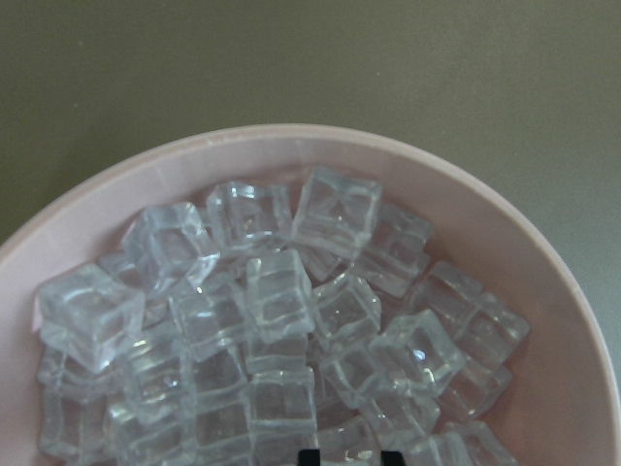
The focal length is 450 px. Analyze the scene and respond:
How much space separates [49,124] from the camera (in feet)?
0.650

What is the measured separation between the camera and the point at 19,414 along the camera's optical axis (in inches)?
5.72

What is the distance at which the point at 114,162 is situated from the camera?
20.4 centimetres

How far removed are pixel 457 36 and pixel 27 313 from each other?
0.229 metres

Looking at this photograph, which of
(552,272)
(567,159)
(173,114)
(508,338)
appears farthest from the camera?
(567,159)

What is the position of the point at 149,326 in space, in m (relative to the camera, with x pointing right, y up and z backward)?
(-0.054, -0.031, -0.149)

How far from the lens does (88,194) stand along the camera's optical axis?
10.8 cm

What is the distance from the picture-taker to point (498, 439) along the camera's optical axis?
18.0cm

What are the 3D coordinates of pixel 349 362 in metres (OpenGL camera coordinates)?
(0.014, -0.048, -0.165)

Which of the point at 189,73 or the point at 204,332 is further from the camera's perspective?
the point at 189,73

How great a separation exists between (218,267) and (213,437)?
0.201ft

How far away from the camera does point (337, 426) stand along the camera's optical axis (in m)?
0.170

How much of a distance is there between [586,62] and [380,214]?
185 millimetres

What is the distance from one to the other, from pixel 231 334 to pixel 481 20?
0.206 m

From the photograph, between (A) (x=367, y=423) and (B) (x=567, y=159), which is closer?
(A) (x=367, y=423)

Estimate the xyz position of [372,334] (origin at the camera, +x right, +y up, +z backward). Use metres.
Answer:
(0.022, -0.038, -0.164)

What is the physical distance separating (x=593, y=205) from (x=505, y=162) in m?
0.060

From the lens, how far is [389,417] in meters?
0.167

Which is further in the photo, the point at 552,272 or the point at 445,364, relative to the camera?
the point at 445,364

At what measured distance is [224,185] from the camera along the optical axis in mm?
145

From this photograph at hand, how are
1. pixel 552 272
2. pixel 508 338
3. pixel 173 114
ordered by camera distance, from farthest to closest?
pixel 173 114 > pixel 508 338 > pixel 552 272

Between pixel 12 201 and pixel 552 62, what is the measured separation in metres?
0.280

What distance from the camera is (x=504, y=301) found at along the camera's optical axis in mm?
162
